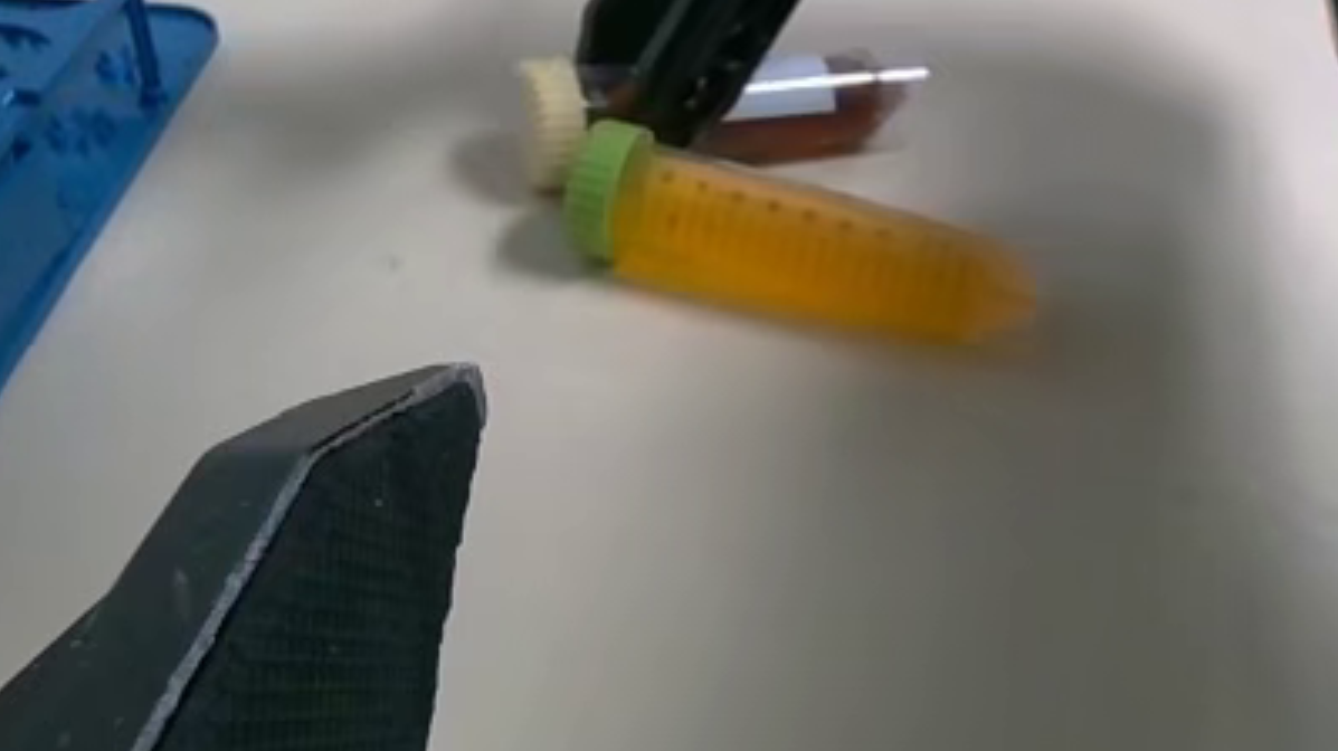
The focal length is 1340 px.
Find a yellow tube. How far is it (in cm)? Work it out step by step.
Location: (692, 226)
Edge pixels: (571, 184), (1015, 325)
Apparent span = √((1015 - 571)² + (325 - 184)²) = 466 px
Actual span ≈ 10.9 cm
Distance from the camera = focal length × actual span / apparent span = 1340 × 10.9 / 466 = 31.3 cm
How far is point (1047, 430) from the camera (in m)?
0.295
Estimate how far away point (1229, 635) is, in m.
0.254
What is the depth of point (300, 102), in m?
0.365
